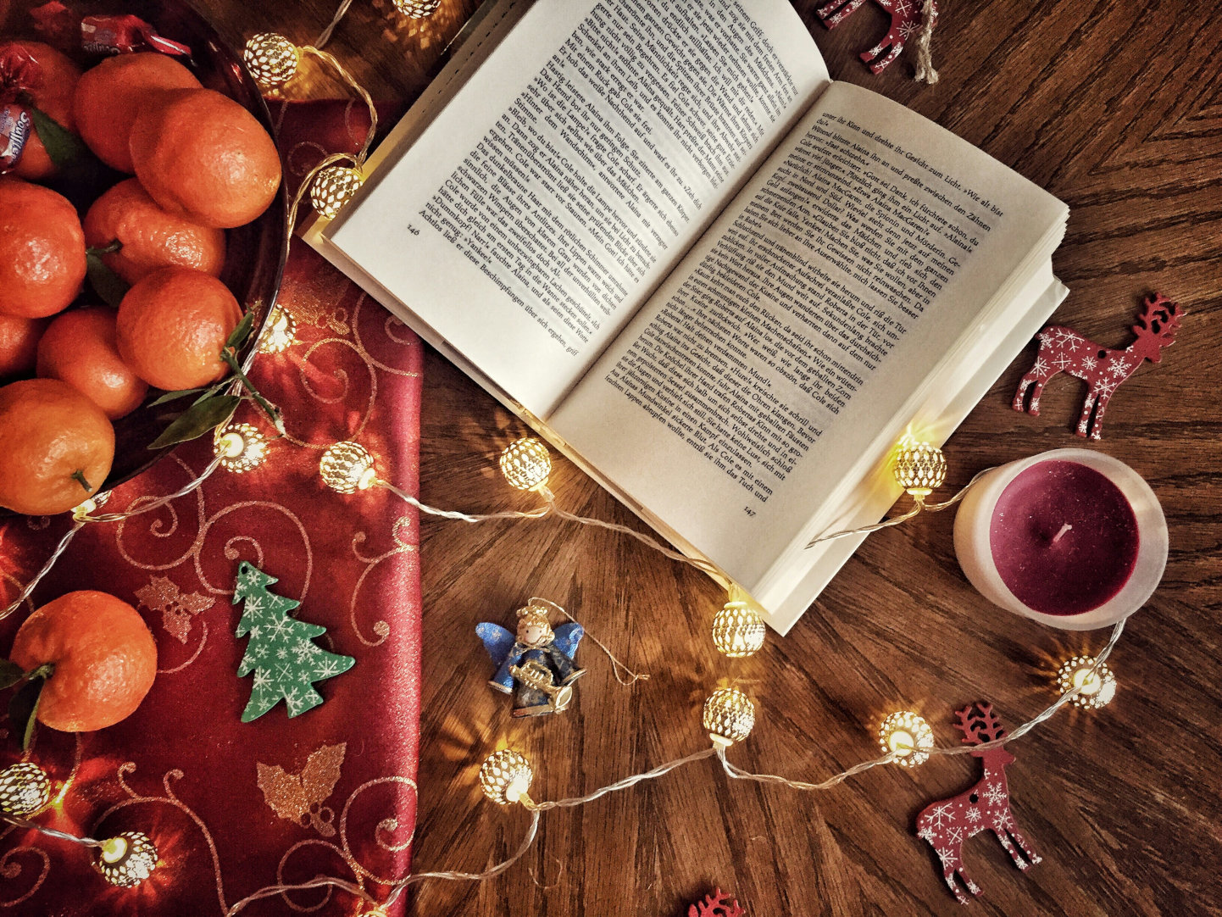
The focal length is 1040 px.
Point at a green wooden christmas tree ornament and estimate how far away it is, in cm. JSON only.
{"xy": [280, 648], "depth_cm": 41.9}
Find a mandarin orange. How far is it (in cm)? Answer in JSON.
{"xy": [205, 158], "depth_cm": 34.1}
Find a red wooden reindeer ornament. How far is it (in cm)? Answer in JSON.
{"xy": [975, 804], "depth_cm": 42.4}
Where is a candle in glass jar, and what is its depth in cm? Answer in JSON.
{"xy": [1062, 539], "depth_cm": 41.0}
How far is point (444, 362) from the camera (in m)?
0.438
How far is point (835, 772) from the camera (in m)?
0.430
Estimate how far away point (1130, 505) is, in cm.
40.7
